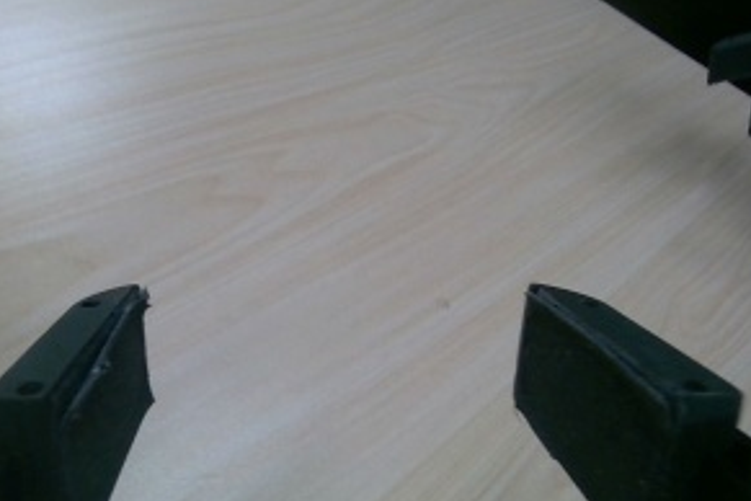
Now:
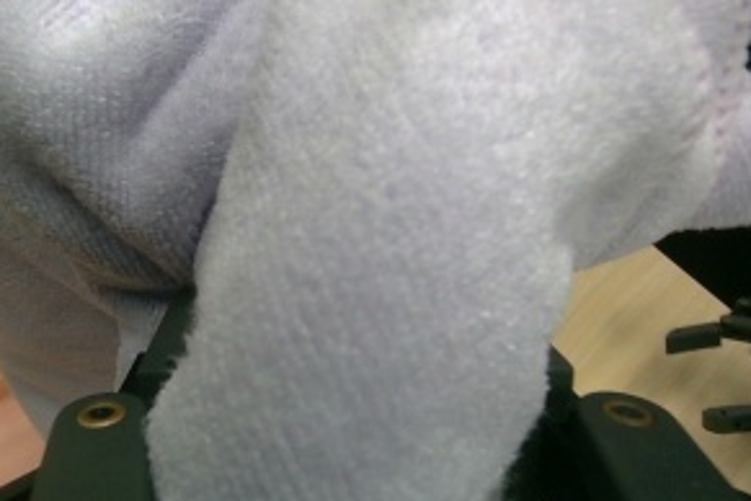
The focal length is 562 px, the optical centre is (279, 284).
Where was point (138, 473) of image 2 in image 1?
on the gripper
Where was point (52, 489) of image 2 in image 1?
on the gripper
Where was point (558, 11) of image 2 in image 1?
out of view
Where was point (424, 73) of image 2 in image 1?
out of view
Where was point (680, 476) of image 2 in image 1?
on the gripper
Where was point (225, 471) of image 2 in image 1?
out of view
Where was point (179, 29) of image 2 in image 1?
out of view
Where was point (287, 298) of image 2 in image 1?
out of view
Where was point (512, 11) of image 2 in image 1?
out of view
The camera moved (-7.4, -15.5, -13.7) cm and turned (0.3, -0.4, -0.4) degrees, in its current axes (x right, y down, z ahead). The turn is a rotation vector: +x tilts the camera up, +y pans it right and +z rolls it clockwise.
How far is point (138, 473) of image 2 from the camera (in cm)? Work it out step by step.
Match in image 1: it moves with the camera, so can't triangulate
Estimated depth ≈ 6.2 cm
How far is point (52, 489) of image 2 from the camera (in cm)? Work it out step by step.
Match in image 1: it moves with the camera, so can't triangulate
Estimated depth ≈ 6.0 cm
